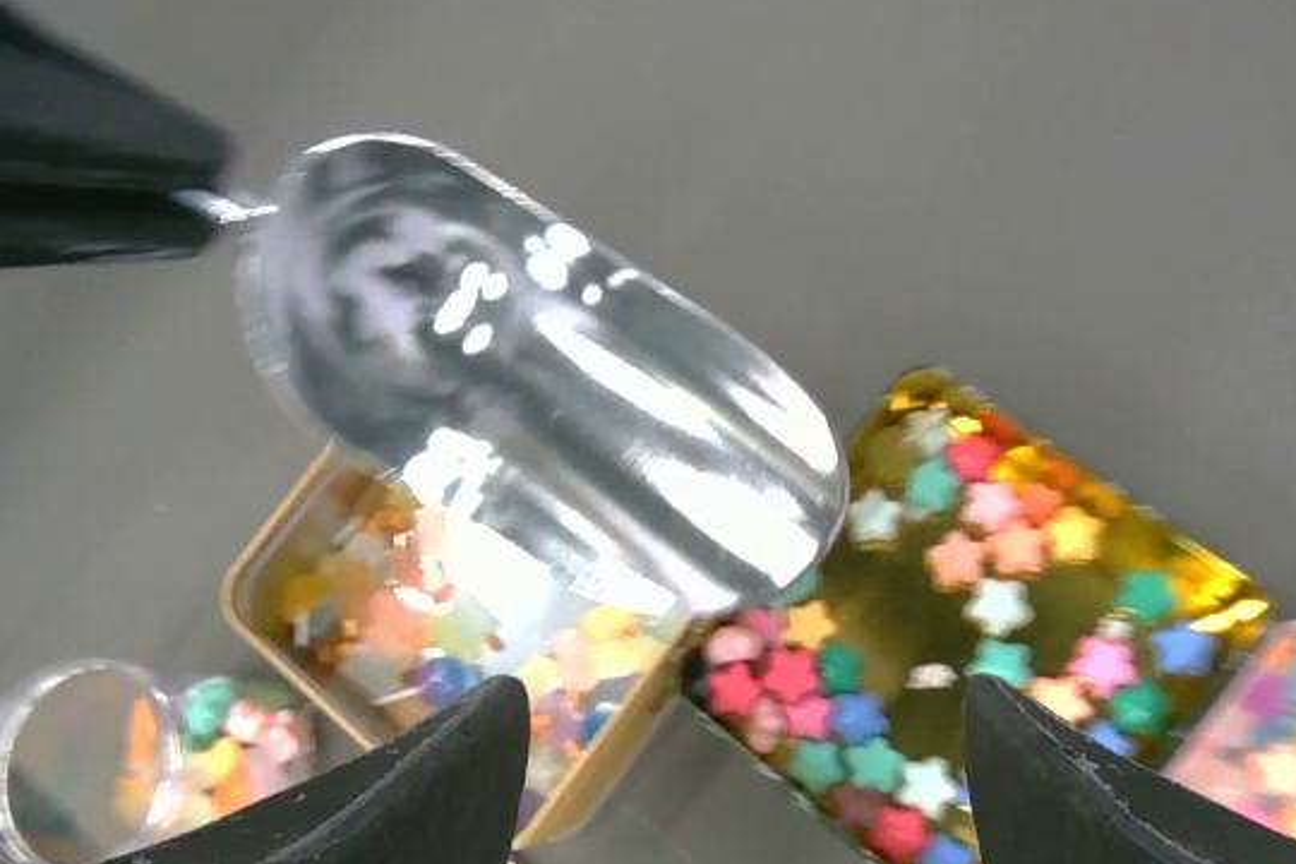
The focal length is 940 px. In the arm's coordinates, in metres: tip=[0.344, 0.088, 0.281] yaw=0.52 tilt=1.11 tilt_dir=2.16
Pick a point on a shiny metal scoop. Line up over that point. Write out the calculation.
Shiny metal scoop: pixel (435, 322)
Spot straight below the gripper: (834, 758)
Error right in the image ≈ -0.061 m
Error up in the image ≈ 0.071 m
Image right, in the arm's axes = (cos(yaw), sin(yaw)) = (cos(0.52), sin(0.52)) = (0.868, 0.497)
Image up, in the arm's axes = (-sin(yaw), cos(yaw)) = (-0.497, 0.868)
Move = error right × image right + error up × image up = -0.061 × (0.868, 0.497) + 0.071 × (-0.497, 0.868) = (-0.088, 0.031) m
New position = tip + move = (0.344, 0.088) + (-0.088, 0.031) = (0.256, 0.119) m
Length of the move = √((-0.088)² + 0.031²) = 0.093 m
Lined up before moving (within 0.02 m)? 0.093 ≥ 0.02, so no
